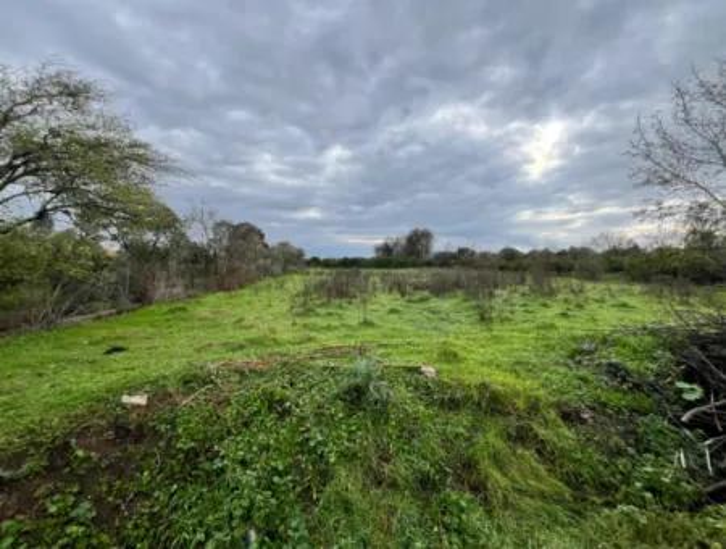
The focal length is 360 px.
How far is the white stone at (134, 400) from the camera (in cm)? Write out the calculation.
Opposite edges: (120, 400), (148, 400)
Actual span ~ 23.0 cm
Apparent span = 148 - 120 = 28 px
Depth = focal length * actual span / apparent span = 360 * 23.0 / 28 = 295.7 cm
